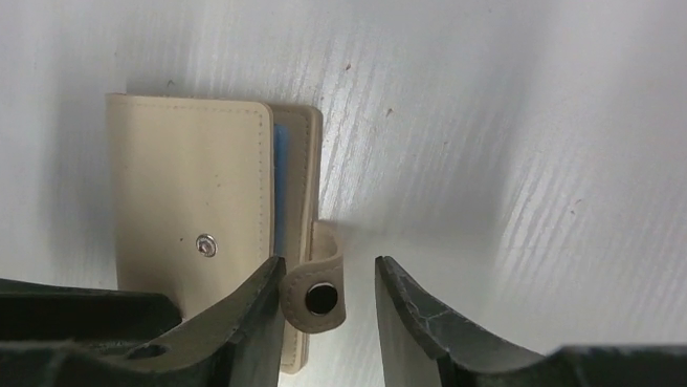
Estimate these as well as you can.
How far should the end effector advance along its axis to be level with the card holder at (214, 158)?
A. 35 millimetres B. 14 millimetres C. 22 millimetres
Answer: A
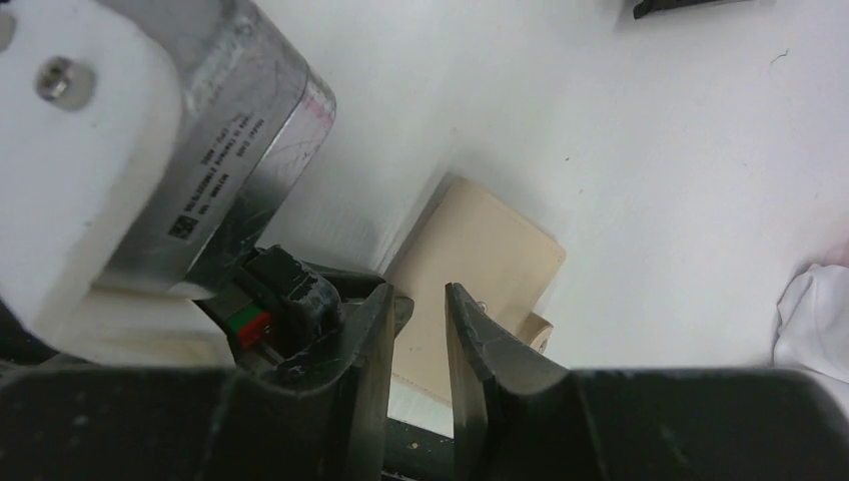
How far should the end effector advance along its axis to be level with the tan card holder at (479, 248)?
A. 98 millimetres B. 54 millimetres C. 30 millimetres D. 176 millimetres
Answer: B
